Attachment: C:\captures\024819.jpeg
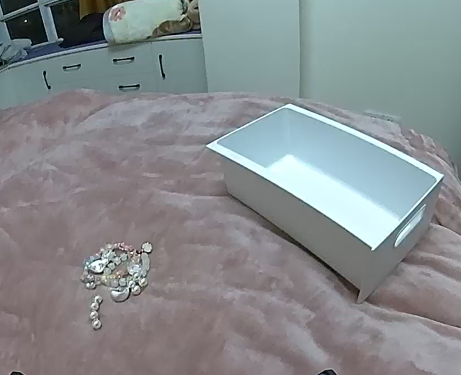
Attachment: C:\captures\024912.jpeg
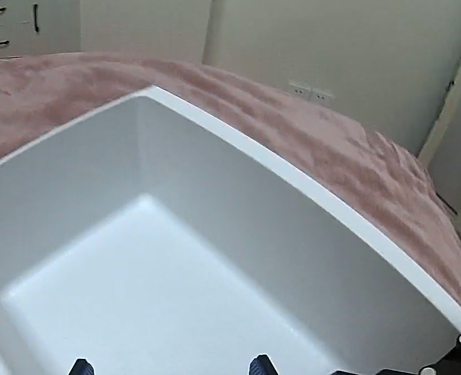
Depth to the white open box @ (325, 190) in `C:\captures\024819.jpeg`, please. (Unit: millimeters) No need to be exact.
549

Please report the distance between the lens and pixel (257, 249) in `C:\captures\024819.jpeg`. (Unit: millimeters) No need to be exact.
447

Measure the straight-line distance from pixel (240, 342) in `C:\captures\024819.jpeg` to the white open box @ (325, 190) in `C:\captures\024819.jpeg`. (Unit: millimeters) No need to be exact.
307

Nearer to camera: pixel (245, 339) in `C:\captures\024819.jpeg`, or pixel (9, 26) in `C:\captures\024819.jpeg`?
pixel (245, 339) in `C:\captures\024819.jpeg`

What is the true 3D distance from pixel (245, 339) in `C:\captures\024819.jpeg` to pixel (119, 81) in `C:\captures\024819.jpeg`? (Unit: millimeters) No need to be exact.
1808

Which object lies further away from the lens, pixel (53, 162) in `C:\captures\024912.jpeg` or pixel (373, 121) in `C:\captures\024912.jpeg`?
pixel (373, 121) in `C:\captures\024912.jpeg`

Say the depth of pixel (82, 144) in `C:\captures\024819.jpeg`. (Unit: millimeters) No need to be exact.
697

